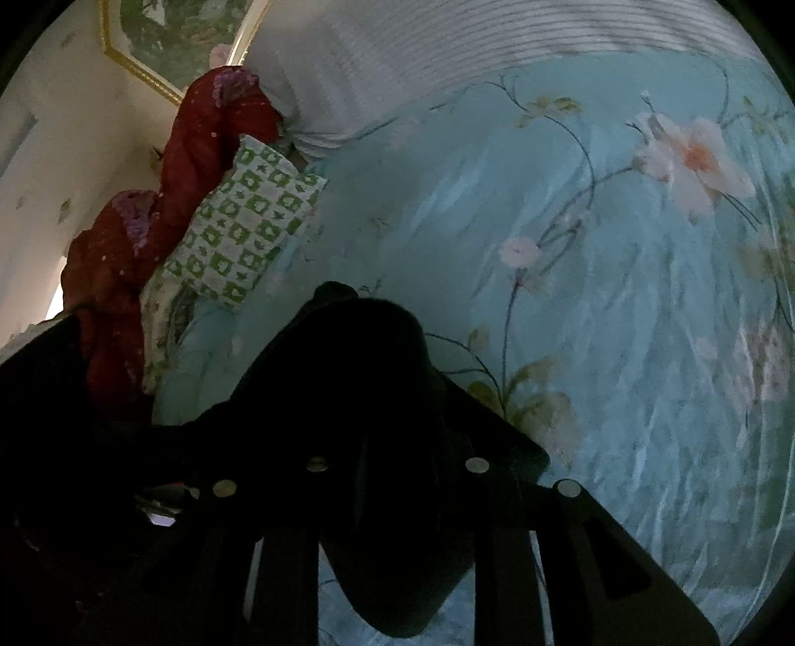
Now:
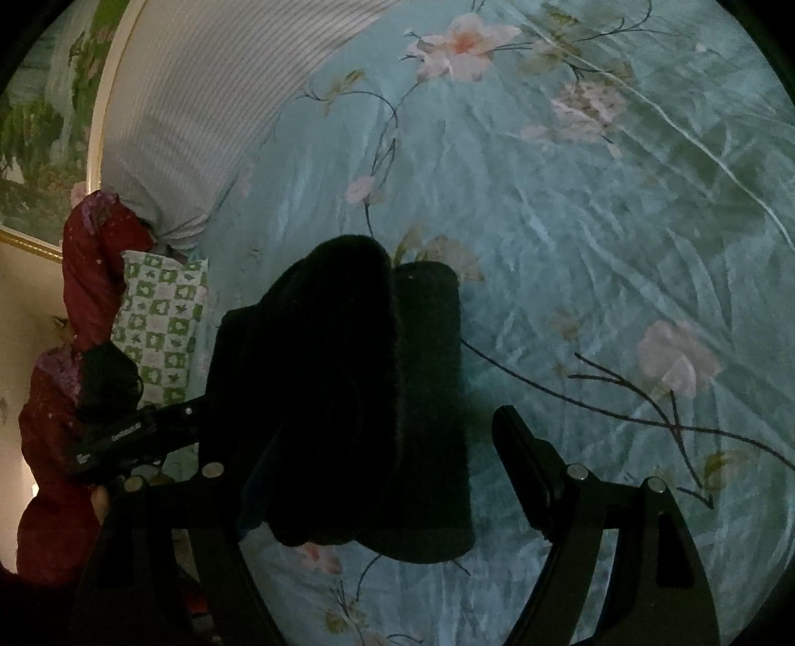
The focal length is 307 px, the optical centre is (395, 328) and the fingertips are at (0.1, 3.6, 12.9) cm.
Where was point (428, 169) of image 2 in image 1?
[599, 300]
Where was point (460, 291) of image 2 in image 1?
[546, 463]
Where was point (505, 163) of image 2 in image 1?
[664, 367]
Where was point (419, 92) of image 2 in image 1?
[630, 182]
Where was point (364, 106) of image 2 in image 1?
[564, 150]
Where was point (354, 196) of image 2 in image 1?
[511, 255]
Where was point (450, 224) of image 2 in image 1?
[582, 392]
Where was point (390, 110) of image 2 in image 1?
[589, 179]
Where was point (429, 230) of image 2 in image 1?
[561, 379]
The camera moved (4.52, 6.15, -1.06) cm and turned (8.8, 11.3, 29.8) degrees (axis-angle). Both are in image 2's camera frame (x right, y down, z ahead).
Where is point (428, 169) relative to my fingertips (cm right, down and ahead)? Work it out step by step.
In image 1: (599, 300)
Lens distortion: significant, but it mostly cancels in the depth
With the camera's turn undone = (599, 300) rotated by (-8.8, -11.3, -29.8) degrees = (496, 274)
Shift in y = 274 - 169 = 105 px
Pixels from centre = 274 - 328 = -54 px
Depth = (focal length * move down - pixels from centre * move ahead) / shift = (307 * 6.15 - (-54) * (-1.06)) / 105 = (1888.05 - 57.24) / 105 = 1830.81 / 105 = 17.4 cm
Right of the camera ≈ 2.1 cm
Down from the camera ≈ -10.0 cm
From the fingertips = (right, down, depth) - fingertips = (2.1, -10.0, 17.4) - (0.1, 3.6, 12.9) = (2.0, -13.6, 4.5) cm
Is that point where the fingertips would close? no
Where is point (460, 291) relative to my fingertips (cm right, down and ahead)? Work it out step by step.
In image 1: (546, 463)
Lens distortion: significant, but it mostly cancels in the depth
With the camera's turn undone = (546, 463) rotated by (-8.8, -11.3, -29.8) degrees = (541, 428)
Shift in y = 428 - 291 = 137 px
Pixels from centre = 428 - 328 = 100 px
Depth = (focal length * move down - pixels from centre * move ahead) / shift = (307 * 6.15 - 100 * (-1.06)) / 137 = (1888.05 - (-106)) / 137 = 1994.05 / 137 = 14.6 cm
Right of the camera = (x - centre x) * depth / focal length = (460 - 395) * 14.6 / 307 = 3.1 cm
Down from the camera = (y - centre y) * depth / focal length = (291 - 328) * 14.6 / 307 = -1.8 cm
From the fingertips = (right, down, depth) - fingertips = (3.1, -1.8, 14.6) - (0.1, 3.6, 12.9) = (3.0, -5.4, 1.7) cm
Is that point where the fingertips would close? no
